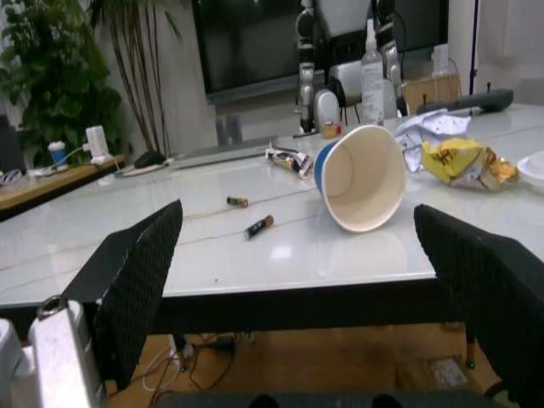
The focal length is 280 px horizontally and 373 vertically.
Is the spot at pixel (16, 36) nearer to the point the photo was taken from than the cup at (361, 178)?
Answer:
no
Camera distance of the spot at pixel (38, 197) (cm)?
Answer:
That's 119.9 cm.
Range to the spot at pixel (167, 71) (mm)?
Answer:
Close to 2651 mm.
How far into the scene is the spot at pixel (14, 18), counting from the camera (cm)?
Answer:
227.7 cm from the camera.
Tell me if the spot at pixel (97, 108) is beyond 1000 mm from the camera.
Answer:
yes
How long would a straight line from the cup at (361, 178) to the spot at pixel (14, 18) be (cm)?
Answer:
approx 319.6 cm
